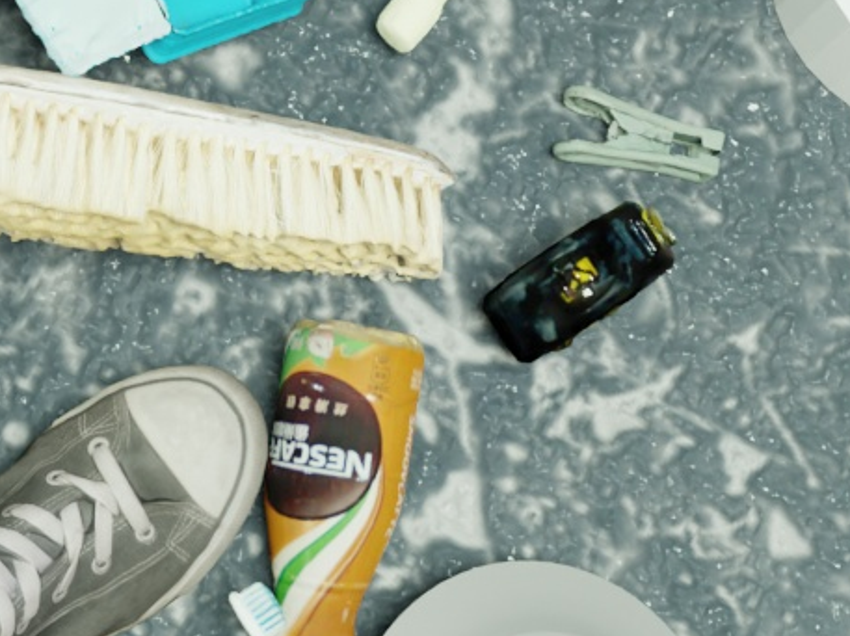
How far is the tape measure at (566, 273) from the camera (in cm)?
73.3
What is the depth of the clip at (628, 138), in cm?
76.6
